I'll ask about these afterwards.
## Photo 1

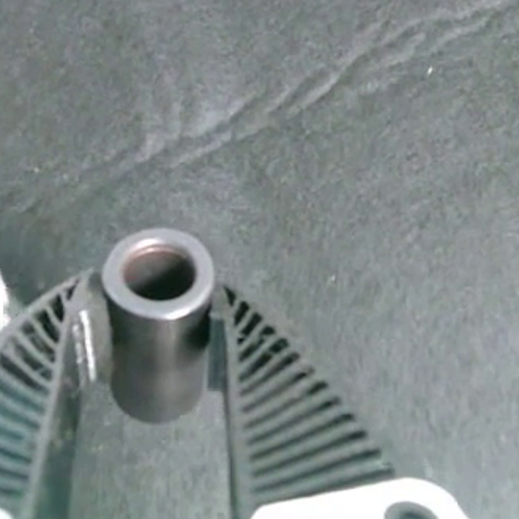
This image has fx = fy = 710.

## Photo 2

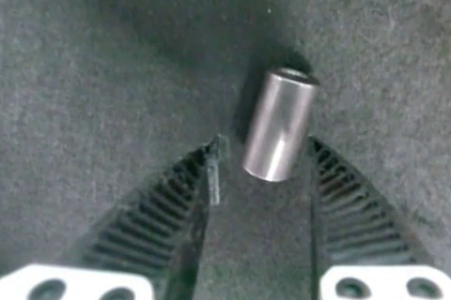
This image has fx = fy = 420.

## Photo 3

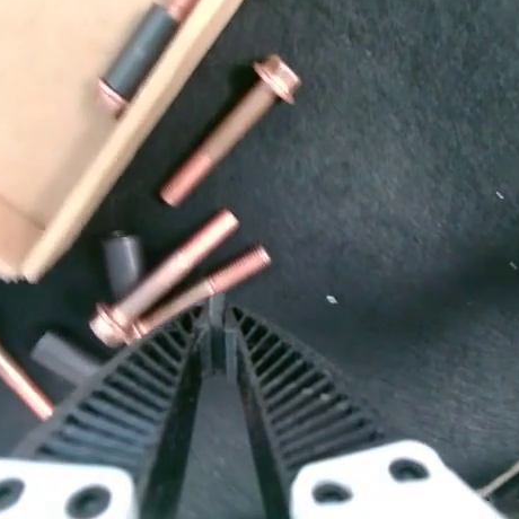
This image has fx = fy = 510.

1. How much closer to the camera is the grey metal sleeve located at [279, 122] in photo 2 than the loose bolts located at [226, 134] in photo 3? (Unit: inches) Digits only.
2.7
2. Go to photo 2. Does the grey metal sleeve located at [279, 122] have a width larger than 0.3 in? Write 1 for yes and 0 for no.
1
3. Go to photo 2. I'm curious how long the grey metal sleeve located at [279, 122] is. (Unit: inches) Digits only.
1.5
